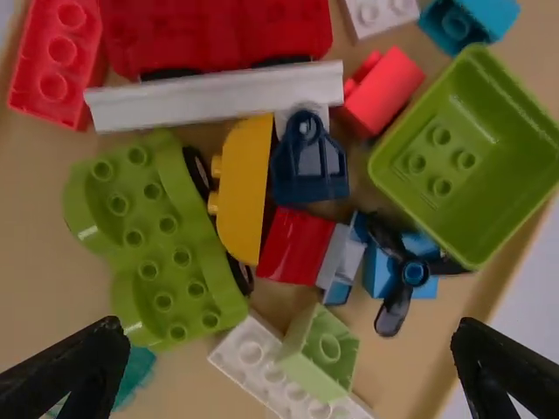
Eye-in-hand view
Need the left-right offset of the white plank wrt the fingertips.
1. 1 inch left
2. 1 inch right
1
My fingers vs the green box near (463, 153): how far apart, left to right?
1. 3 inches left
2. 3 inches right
2
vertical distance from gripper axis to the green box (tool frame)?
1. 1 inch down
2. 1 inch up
2
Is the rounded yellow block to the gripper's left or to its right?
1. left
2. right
1
